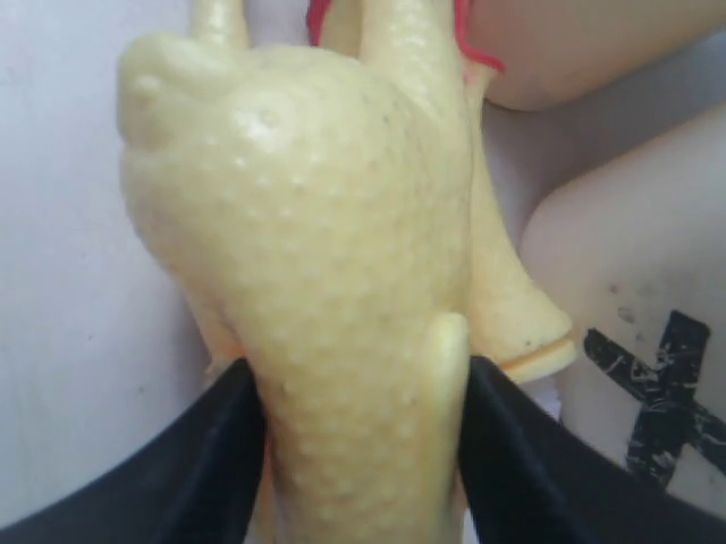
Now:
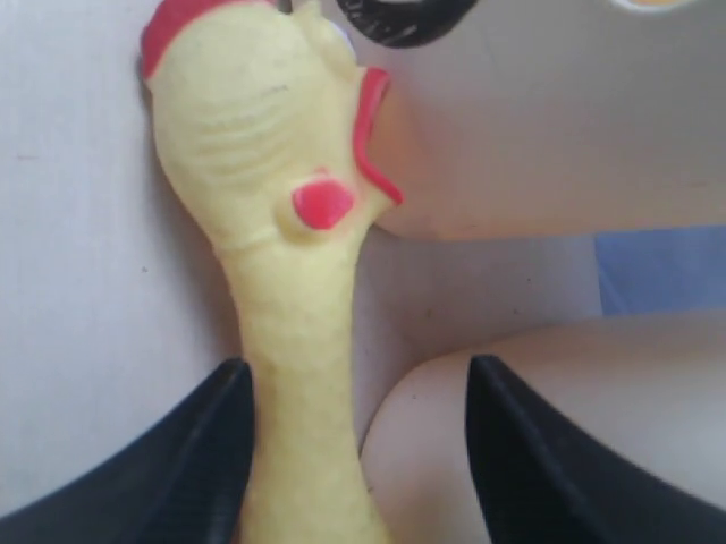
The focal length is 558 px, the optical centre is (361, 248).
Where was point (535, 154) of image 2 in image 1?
out of view
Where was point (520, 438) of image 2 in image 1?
on the gripper
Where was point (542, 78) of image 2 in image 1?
out of view
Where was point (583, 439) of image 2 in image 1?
on the gripper
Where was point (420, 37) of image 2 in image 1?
out of view
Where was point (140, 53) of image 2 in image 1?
[303, 32]
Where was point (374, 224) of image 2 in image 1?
[500, 105]
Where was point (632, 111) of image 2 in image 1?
out of view
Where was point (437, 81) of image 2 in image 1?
out of view
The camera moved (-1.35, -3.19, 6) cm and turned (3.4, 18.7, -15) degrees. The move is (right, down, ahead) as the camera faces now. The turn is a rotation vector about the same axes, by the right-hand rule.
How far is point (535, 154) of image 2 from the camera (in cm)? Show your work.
Same point in image 1: out of view, so can't triangulate
Estimated depth ≈ 13.1 cm
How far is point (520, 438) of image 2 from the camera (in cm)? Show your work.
Same point in image 1: it moves with the camera, so can't triangulate
Estimated depth ≈ 8.6 cm
